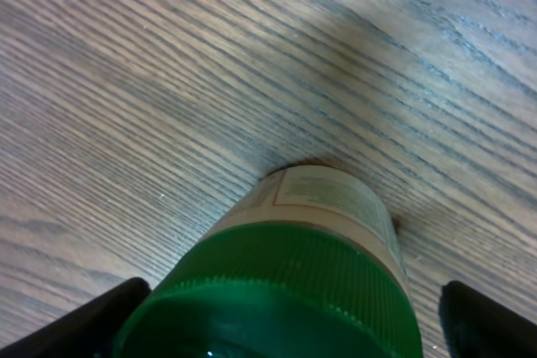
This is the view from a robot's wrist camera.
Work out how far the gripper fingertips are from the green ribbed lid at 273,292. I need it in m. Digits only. 0.045
